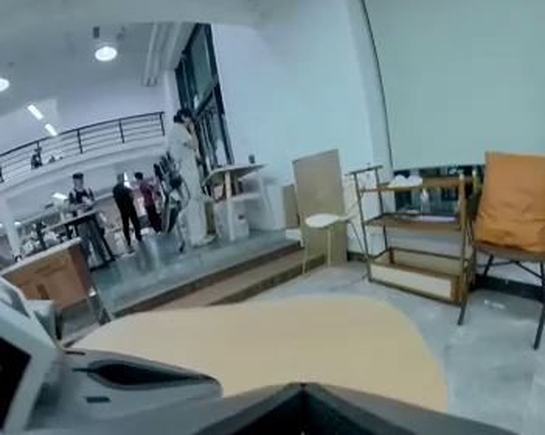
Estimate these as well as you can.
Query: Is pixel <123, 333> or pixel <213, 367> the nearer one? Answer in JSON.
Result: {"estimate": "pixel <213, 367>"}
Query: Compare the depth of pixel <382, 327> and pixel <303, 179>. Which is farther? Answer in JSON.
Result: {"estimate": "pixel <303, 179>"}
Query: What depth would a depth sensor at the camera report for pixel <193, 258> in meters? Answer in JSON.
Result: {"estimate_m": 2.20}
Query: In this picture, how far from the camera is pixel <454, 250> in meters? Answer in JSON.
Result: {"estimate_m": 1.25}
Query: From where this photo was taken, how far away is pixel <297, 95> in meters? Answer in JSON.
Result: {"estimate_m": 2.22}
